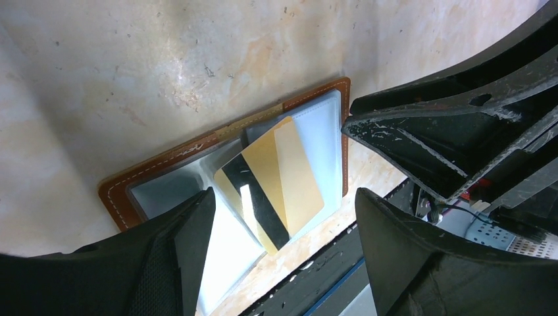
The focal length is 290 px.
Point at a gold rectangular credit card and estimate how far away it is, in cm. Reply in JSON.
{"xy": [266, 181], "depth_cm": 16.6}
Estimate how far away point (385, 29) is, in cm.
21.2
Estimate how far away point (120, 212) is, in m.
0.126
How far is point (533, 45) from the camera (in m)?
0.145
